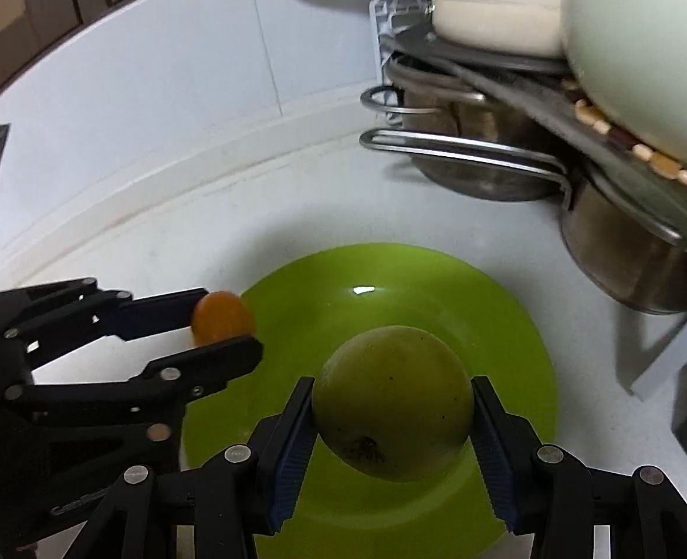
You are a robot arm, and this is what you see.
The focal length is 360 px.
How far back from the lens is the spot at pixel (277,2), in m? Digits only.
0.303
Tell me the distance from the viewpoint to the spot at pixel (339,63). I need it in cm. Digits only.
37.4
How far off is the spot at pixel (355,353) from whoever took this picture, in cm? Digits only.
9.8
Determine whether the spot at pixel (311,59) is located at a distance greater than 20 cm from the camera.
Yes
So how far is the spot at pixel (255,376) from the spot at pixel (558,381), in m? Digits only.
0.192
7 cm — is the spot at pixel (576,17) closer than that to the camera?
No
